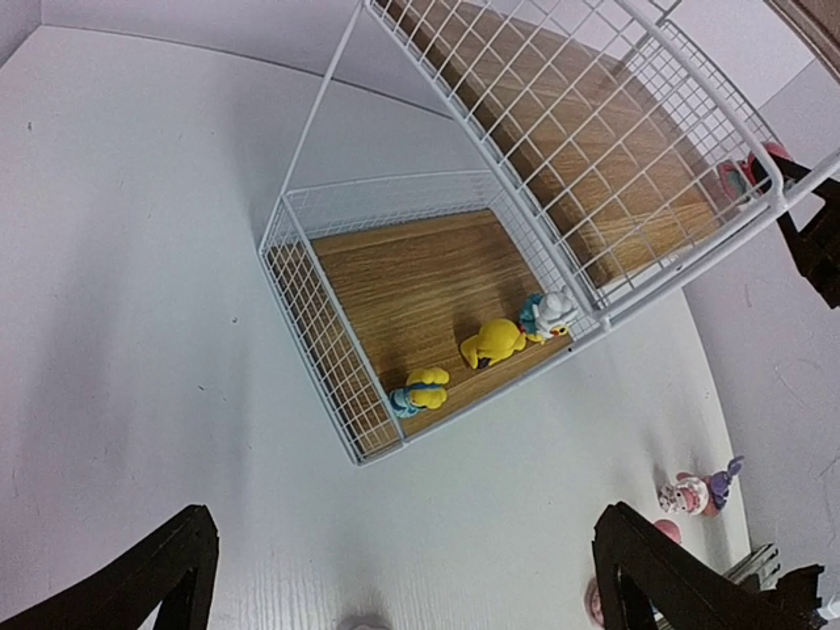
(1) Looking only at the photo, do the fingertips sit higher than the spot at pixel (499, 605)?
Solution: yes
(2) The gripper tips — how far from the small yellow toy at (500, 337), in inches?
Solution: 11.4 inches
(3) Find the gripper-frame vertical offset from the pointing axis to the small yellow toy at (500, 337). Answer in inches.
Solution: 3.7 inches down
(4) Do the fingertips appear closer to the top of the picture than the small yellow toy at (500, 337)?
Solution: no
